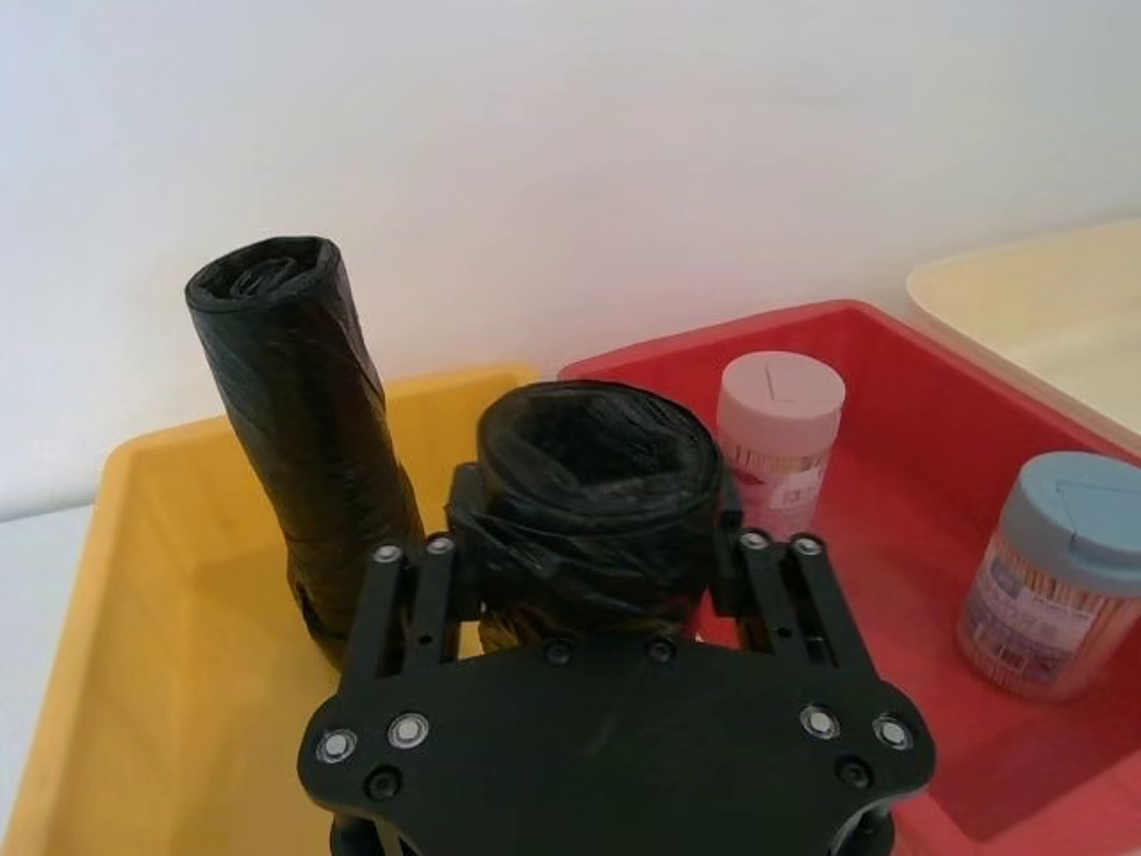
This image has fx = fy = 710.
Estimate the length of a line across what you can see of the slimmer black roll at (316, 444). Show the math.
Physical span ≈ 3.9 cm
Opposite edges: (254, 465), (386, 421)
Apparent span = sqrt((386 - 254)^2 + (465 - 421)^2) = 139 px
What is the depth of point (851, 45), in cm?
35.6
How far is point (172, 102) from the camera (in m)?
0.270
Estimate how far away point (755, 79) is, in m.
0.352
